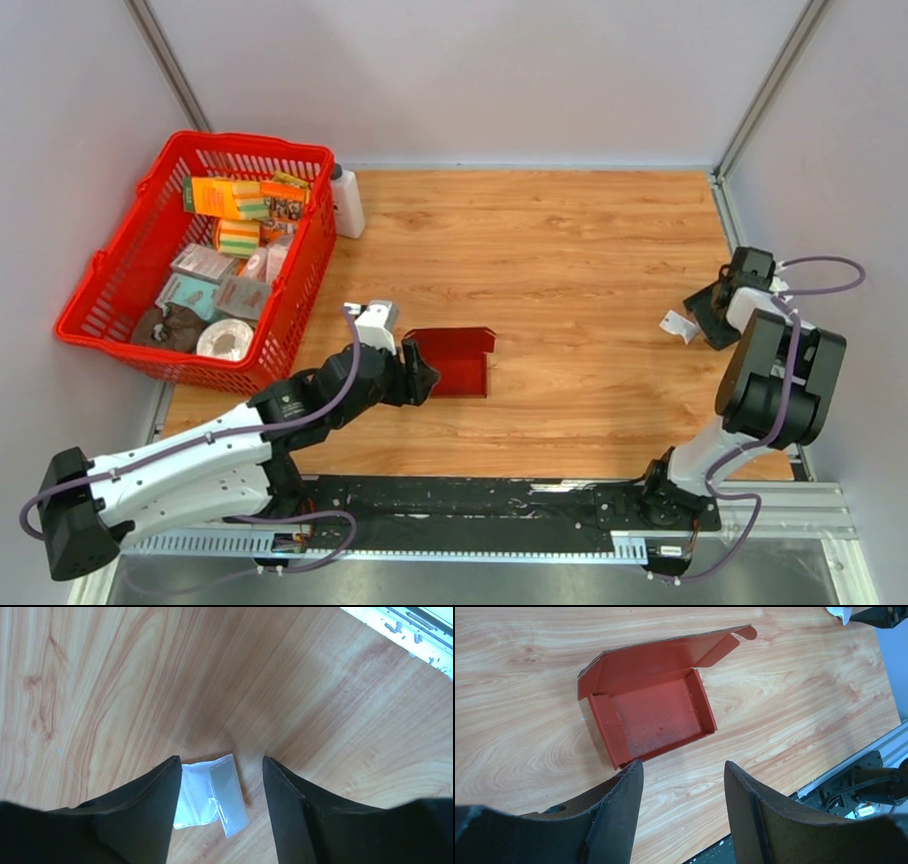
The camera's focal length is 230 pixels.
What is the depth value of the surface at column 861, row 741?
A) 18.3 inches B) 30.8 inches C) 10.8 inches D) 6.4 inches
A
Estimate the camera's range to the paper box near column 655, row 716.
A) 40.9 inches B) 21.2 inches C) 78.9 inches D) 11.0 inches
D
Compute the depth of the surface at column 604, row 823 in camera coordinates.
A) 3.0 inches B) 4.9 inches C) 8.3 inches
A
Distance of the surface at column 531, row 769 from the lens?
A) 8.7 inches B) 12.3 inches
A
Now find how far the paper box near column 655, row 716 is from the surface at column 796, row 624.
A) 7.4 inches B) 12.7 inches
B
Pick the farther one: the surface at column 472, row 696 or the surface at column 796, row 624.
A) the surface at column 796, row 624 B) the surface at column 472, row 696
A
